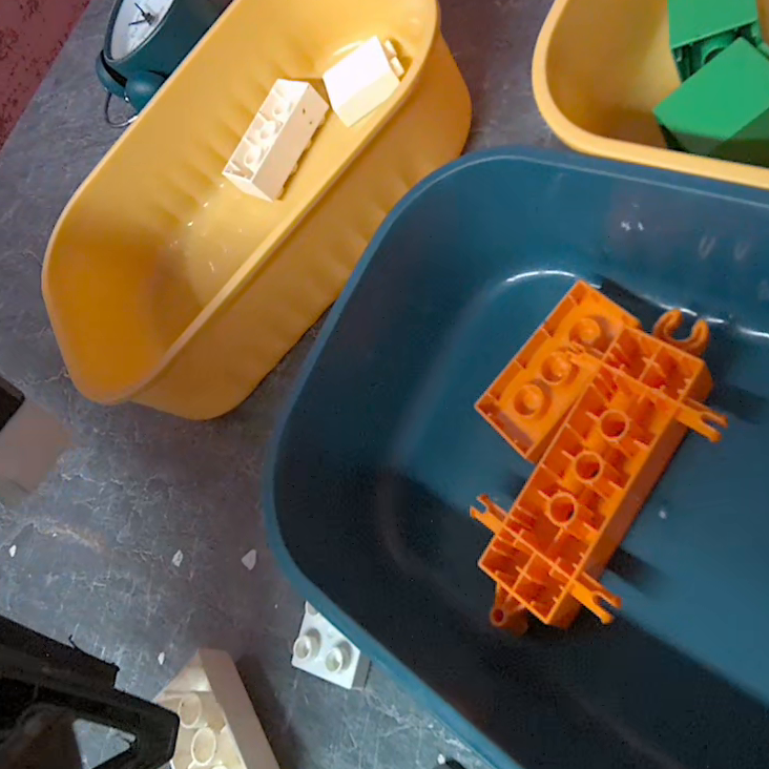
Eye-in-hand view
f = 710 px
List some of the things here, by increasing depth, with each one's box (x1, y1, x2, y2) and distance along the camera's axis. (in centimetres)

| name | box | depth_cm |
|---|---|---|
| orange toy brick | [471, 340, 726, 632] | 23.8 |
| orange toy brick | [476, 280, 641, 461] | 27.2 |
| white toy brick | [292, 603, 369, 689] | 28.7 |
| white toy brick | [321, 38, 402, 126] | 39.0 |
| white toy brick | [223, 79, 328, 201] | 40.0 |

